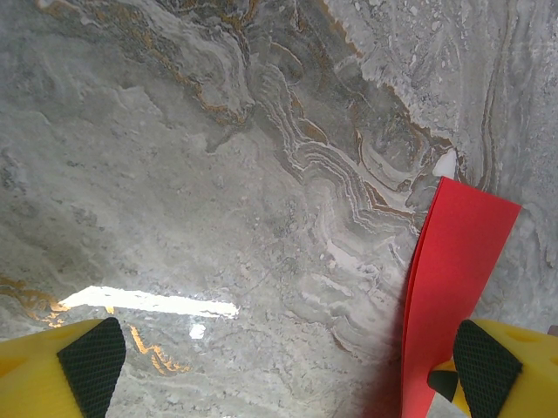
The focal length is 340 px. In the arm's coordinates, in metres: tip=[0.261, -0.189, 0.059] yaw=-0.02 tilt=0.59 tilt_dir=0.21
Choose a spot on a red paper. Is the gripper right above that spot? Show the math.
Red paper: at (469, 222)
Where the gripper would land: (220, 268)
Gap right in the image ≈ 0.166 m
Gap up in the image ≈ -0.014 m, ignoring height (the point only appears above the landing spot because of the viewpoint)
Image right, in the arm's axes = (cos(yaw), sin(yaw)) = (cos(-0.02), sin(-0.02)) = (1.000, -0.020)
Image up, in the arm's axes = (-sin(yaw), cos(yaw)) = (0.020, 1.000)
Move = gap right × image right + gap up × image up = 0.166 × (1.000, -0.020) + (-0.014) × (0.020, 1.000) = (0.166, -0.017) m
Goal = tip + move = (0.261, -0.189) + (0.166, -0.017) = (0.427, -0.206) m
Length of the move = √(0.166² + (-0.017)²) = 0.167 m
Lined up (within 0.02 m)? 0.167 ≥ 0.02, so no
